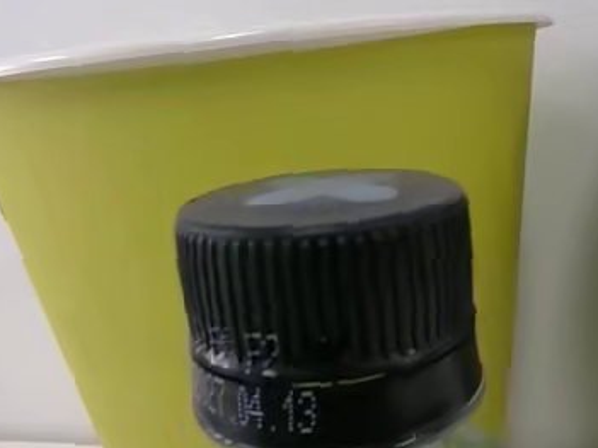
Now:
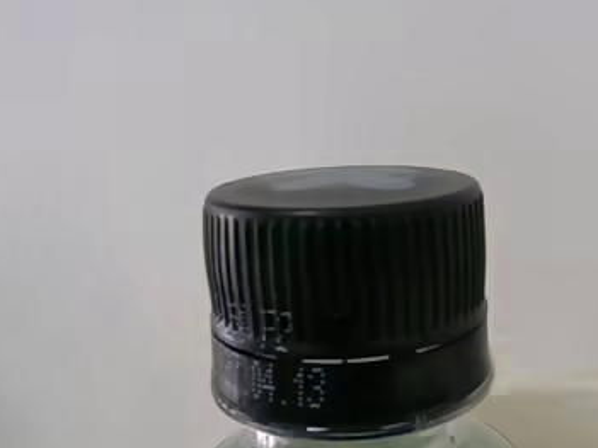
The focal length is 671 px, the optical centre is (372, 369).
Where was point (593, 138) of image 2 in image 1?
out of view
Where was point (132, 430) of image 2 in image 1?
out of view
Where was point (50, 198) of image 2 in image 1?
out of view
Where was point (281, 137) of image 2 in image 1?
out of view
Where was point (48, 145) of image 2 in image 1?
out of view
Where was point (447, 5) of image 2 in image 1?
out of view
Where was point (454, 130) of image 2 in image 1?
out of view
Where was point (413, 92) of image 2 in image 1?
out of view
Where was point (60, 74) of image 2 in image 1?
out of view
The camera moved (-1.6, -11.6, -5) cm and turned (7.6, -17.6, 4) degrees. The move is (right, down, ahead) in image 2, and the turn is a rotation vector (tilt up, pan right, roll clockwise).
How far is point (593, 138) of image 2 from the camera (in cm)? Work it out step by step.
Same point in image 1: out of view, so can't triangulate
Estimated depth: about 32.0 cm
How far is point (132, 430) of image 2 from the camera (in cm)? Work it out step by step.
Same point in image 1: out of view, so can't triangulate
Estimated depth: about 54.2 cm
